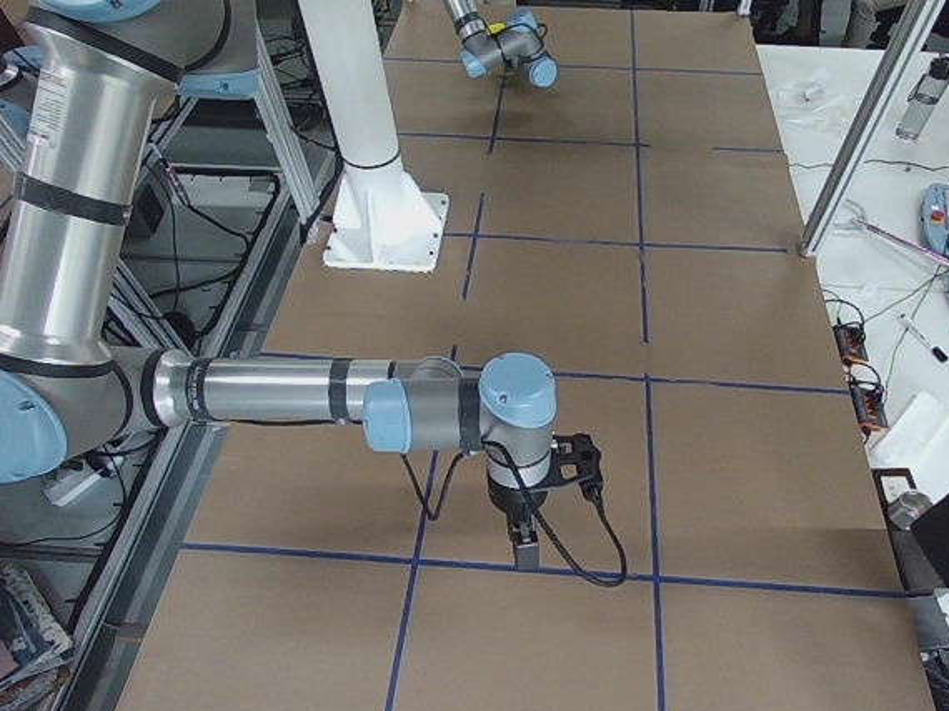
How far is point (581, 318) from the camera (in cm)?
133.6
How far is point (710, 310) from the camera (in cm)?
135.1
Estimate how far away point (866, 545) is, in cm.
103.8
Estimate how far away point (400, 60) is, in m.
1.95
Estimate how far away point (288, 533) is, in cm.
105.5
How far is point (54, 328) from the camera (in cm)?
57.3
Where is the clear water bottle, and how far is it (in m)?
(929, 87), 1.807 m
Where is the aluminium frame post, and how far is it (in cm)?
(906, 54), 104.6 cm
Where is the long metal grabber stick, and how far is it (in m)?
(854, 215), 1.688 m
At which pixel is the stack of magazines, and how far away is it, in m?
(37, 648), 1.526 m
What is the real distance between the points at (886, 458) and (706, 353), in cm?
41.3
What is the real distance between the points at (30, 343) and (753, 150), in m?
1.67
